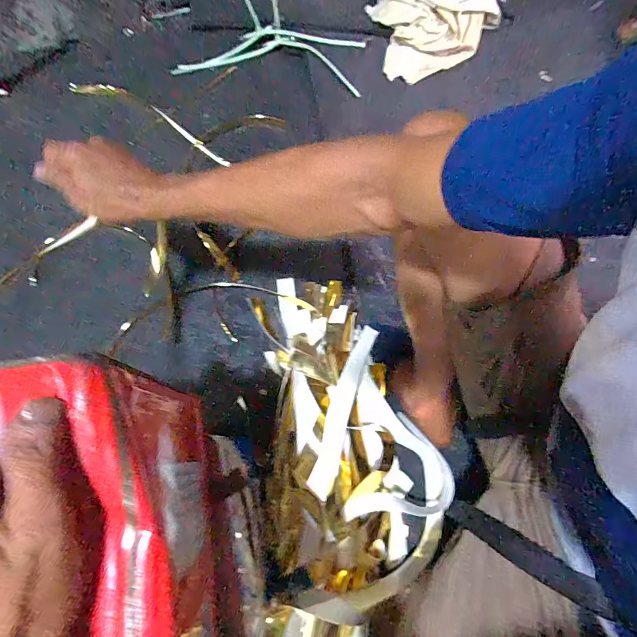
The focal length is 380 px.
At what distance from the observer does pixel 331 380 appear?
595mm

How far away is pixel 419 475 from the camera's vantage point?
23.77 inches

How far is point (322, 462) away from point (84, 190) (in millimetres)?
456

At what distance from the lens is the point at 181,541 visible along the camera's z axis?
34.0cm

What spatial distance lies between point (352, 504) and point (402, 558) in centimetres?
16.9

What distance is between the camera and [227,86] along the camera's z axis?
0.806 meters

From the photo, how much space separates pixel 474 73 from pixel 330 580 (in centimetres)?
96.2

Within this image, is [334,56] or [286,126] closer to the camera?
[334,56]

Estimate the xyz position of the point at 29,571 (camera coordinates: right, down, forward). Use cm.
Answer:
(-11.3, 9.8, 14.9)

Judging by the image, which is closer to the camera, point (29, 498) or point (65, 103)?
point (29, 498)

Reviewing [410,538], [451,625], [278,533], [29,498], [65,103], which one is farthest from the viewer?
[65,103]

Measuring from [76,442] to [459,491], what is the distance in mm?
482

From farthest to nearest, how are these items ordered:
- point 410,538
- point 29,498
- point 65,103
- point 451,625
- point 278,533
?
point 65,103, point 410,538, point 278,533, point 451,625, point 29,498

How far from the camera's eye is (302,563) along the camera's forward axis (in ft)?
1.661

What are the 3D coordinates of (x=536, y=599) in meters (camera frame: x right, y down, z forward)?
(0.210, 0.272, 0.366)

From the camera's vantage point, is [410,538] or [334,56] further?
[334,56]

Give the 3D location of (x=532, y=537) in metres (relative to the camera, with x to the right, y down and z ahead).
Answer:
(0.211, 0.216, 0.374)

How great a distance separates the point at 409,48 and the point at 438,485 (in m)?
0.836

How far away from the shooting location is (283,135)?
860mm

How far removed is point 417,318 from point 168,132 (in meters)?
0.647

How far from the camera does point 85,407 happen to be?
0.187 m

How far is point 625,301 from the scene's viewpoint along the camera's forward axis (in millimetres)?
213

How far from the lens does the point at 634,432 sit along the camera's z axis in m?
0.207
